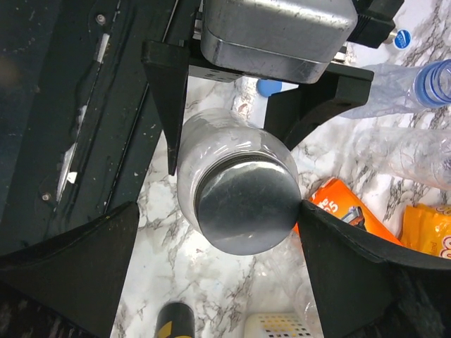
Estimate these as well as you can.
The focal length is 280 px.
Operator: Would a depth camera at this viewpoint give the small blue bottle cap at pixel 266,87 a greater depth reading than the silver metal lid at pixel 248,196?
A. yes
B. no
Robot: A
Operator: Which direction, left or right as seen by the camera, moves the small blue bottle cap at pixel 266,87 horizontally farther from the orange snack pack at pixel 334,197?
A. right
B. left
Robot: B
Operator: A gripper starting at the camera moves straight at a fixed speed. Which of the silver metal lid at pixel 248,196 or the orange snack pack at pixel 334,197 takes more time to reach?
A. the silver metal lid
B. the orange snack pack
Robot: B
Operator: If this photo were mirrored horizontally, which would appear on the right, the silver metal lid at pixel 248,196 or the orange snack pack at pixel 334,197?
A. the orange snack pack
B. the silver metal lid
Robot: B
